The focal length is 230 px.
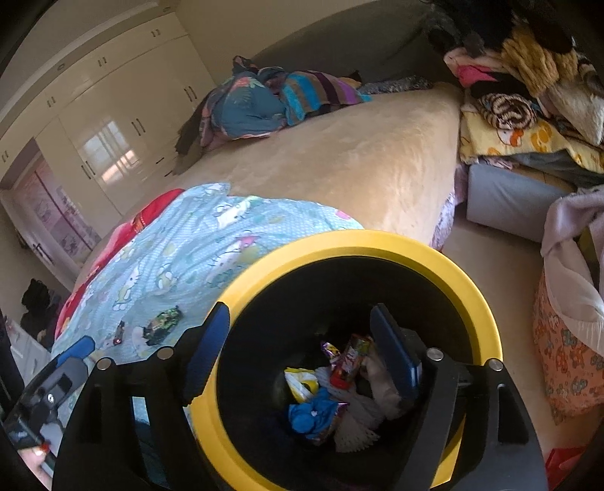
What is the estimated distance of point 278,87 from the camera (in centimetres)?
103.9

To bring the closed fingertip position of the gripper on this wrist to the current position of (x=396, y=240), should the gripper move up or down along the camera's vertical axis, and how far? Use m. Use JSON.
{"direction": "up", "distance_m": 0.043}

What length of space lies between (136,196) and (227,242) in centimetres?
275.4

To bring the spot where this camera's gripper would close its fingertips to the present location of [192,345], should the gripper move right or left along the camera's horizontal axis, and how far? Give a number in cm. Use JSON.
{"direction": "left", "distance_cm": 4.6}

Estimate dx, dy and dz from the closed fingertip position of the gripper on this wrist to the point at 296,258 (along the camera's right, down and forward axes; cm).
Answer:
(-0.5, -2.5, 11.1)

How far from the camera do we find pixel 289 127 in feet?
3.33

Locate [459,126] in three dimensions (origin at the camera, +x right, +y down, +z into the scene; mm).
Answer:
(548, -418, 576)

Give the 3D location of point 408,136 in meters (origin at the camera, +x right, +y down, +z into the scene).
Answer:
(0.269, -0.276, 0.483)

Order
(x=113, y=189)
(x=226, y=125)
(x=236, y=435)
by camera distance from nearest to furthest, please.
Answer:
1. (x=236, y=435)
2. (x=226, y=125)
3. (x=113, y=189)

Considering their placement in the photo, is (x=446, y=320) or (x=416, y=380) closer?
(x=416, y=380)

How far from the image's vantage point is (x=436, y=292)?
18.3 cm

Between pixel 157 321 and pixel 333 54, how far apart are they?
5.548 feet

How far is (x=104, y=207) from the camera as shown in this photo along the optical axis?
78.91 inches

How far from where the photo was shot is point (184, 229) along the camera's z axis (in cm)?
47.8

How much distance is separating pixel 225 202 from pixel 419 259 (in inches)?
16.40

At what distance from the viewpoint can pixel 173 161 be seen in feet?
8.15

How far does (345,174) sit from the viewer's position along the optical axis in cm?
43.8

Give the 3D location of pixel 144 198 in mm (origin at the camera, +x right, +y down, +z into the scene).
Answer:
(-1239, -390, 1516)

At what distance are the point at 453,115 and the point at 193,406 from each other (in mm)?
953

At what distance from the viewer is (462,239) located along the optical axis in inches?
27.56

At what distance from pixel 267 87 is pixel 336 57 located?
0.65 metres

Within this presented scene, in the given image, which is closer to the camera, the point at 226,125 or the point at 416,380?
the point at 416,380

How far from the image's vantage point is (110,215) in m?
2.10

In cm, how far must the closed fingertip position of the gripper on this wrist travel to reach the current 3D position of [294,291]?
13.2

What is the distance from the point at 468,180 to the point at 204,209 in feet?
2.72

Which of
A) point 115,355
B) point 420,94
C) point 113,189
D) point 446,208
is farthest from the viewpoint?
point 113,189
